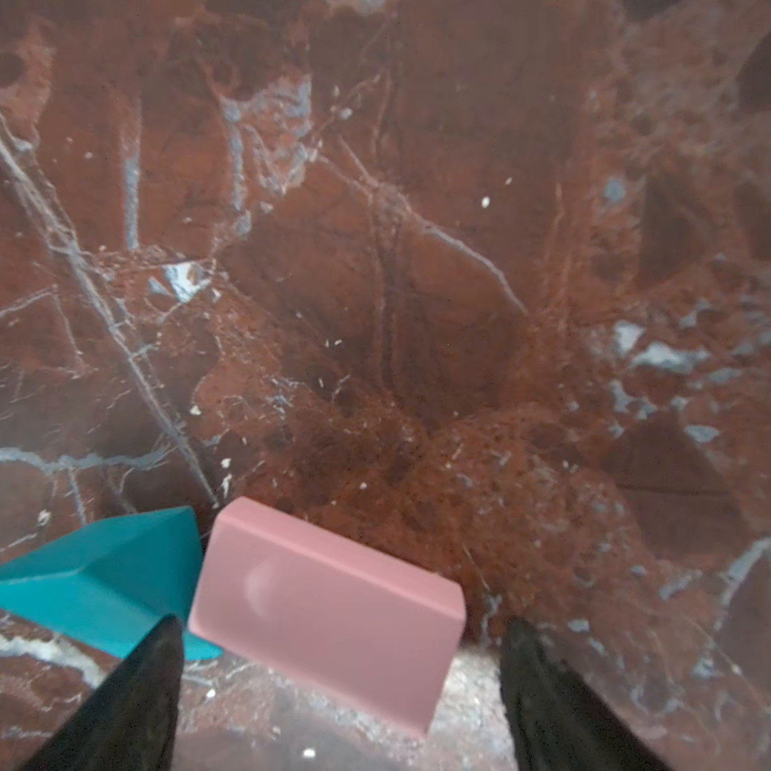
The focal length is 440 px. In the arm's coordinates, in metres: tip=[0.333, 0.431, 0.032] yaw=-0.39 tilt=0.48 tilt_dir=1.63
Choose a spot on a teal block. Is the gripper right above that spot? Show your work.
Teal block: pixel (102, 582)
Going straight down, the gripper lands at: (337, 623)
Gap right in the picture ≈ -0.044 m
Gap up in the picture ≈ 0.014 m
Picture right, in the arm's axes = (cos(yaw), sin(yaw)) = (cos(-0.39), sin(-0.39)) = (0.925, -0.380)
Picture up, in the arm's axes = (-sin(yaw), cos(yaw)) = (0.380, 0.925)
Move = gap right × picture right + gap up × picture up = -0.044 × (0.925, -0.380) + 0.014 × (0.380, 0.925) = (-0.035, 0.030) m
Target = tip + move = (0.333, 0.431) + (-0.035, 0.030) = (0.298, 0.461) m
Distance to move = √((-0.035)² + 0.030²) = 0.046 m
Lined up (within 0.02 m)? 0.046 ≥ 0.02, so no
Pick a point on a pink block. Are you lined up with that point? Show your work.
Pink block: pixel (324, 608)
Going straight down, the gripper lands at: (337, 623)
Gap right in the picture ≈ -0.003 m
Gap up in the picture ≈ 0.003 m
Picture right, in the arm's axes = (cos(yaw), sin(yaw)) = (cos(-0.39), sin(-0.39)) = (0.925, -0.380)
Picture up, in the arm's axes = (-sin(yaw), cos(yaw)) = (0.380, 0.925)
Move = gap right × picture right + gap up × picture up = -0.003 × (0.925, -0.380) + 0.003 × (0.380, 0.925) = (-0.002, 0.004) m
Target = tip + move = (0.333, 0.431) + (-0.002, 0.004) = (0.331, 0.435) m
Distance to move = √((-0.002)² + 0.004²) = 0.004 m
Lined up (within 0.02 m)? 0.004 < 0.02, so yes
